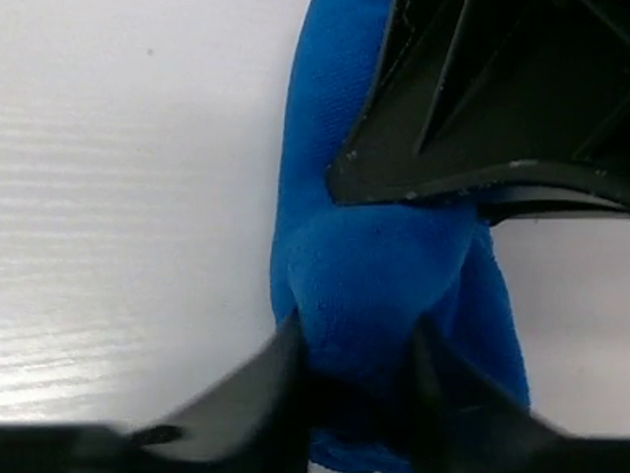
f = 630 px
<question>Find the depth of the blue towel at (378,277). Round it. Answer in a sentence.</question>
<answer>The camera's distance to the blue towel at (378,277) comes out to 12 centimeters.</answer>
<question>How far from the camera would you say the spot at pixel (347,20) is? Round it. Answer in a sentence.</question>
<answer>The distance between the lens and the spot at pixel (347,20) is 16 centimeters.</answer>
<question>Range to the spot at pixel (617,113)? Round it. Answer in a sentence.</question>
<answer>The camera is separated from the spot at pixel (617,113) by 8 centimeters.</answer>
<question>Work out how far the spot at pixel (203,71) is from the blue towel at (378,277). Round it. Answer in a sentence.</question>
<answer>Between the spot at pixel (203,71) and the blue towel at (378,277), the distance is 12 centimeters.</answer>
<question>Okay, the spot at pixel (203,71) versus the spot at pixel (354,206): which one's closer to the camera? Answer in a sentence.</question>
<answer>In this photo, of the spot at pixel (203,71) and the spot at pixel (354,206), the one closer to the camera is the spot at pixel (354,206).</answer>
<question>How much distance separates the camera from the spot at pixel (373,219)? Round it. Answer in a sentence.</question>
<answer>The z-distance from the camera to the spot at pixel (373,219) is 13 centimeters.</answer>
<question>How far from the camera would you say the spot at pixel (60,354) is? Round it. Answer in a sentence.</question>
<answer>The depth of the spot at pixel (60,354) is 17 centimeters.</answer>
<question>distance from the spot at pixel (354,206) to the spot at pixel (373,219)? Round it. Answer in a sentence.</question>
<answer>From the spot at pixel (354,206) to the spot at pixel (373,219) it is 1 centimeter.</answer>
